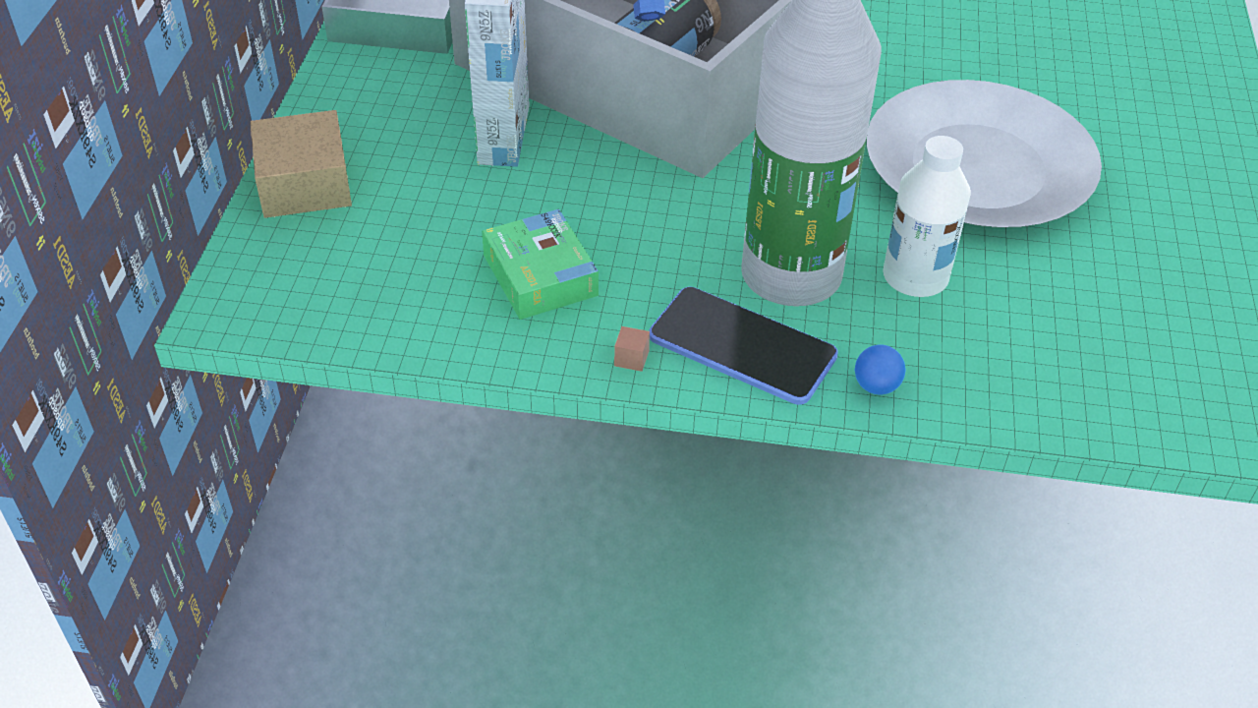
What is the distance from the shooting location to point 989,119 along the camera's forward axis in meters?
1.379

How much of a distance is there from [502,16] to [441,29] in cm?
23.8

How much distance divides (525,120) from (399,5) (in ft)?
0.800

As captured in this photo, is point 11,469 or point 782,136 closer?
point 782,136

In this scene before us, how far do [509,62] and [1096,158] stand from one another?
0.545 m

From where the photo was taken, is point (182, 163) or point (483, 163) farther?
point (182, 163)

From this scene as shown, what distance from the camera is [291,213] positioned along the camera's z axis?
4.196 ft

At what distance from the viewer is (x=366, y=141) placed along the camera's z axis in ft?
4.439

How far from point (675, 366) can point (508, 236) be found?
18.8 cm

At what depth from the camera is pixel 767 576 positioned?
6.502 ft

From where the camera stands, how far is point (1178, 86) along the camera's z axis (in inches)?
56.37

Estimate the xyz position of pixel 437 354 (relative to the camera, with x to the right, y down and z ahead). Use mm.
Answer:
(-156, 0, 1166)

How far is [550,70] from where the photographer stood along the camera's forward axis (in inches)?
53.47

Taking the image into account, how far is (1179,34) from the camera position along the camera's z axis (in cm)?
149.3

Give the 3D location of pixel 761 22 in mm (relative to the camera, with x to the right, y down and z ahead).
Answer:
(119, -299, 1287)

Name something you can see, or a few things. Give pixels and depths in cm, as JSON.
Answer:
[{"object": "block", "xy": [631, 348], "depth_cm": 114.1}, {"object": "nut", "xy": [649, 10], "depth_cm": 133.3}]

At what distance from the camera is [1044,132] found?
4.461 feet

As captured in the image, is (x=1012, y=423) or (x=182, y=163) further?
(x=182, y=163)
